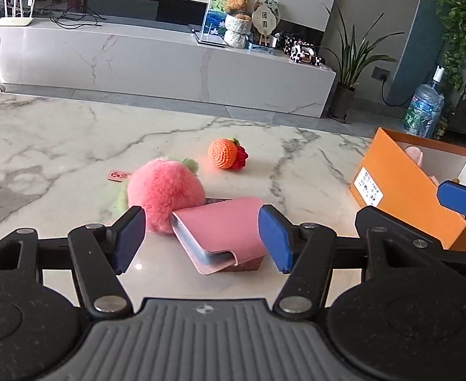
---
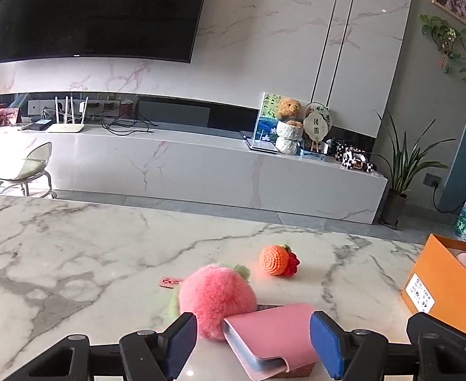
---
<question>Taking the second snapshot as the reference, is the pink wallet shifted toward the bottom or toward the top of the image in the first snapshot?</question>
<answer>Toward the top</answer>
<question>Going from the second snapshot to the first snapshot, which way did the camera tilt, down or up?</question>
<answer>Down</answer>
